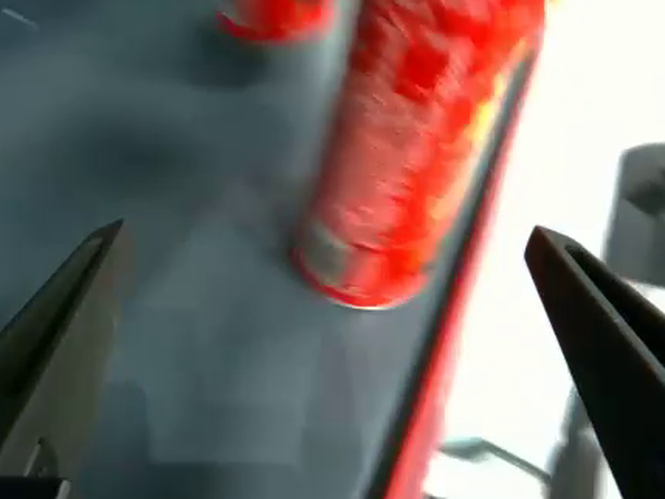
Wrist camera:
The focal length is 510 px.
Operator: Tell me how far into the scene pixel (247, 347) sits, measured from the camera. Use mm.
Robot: The camera is 219 mm from pixel (247, 347).
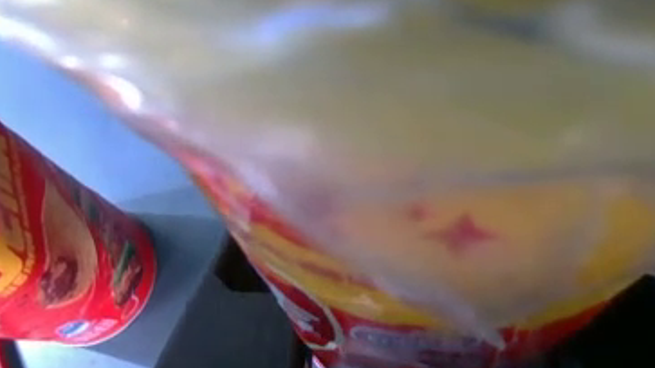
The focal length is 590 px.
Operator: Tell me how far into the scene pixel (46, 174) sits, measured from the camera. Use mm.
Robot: The camera is 215 mm from pixel (46, 174).
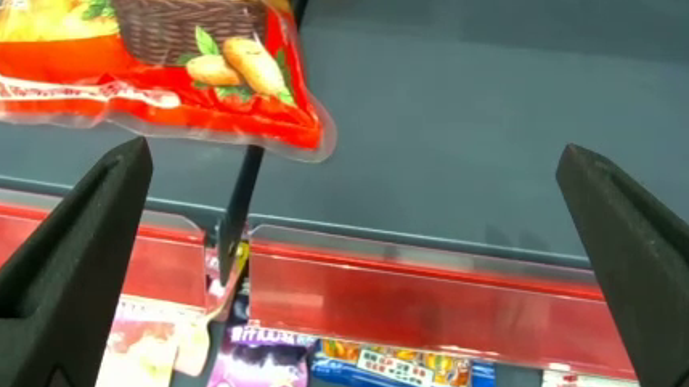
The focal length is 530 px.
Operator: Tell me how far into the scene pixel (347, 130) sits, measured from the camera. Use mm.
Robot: The camera is 231 mm from pixel (347, 130).
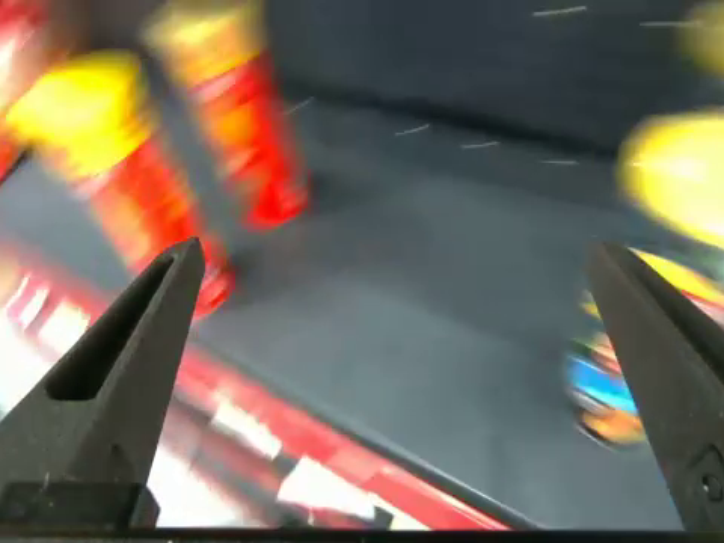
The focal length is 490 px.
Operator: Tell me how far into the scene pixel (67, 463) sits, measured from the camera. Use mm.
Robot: The camera is 65 mm from pixel (67, 463).
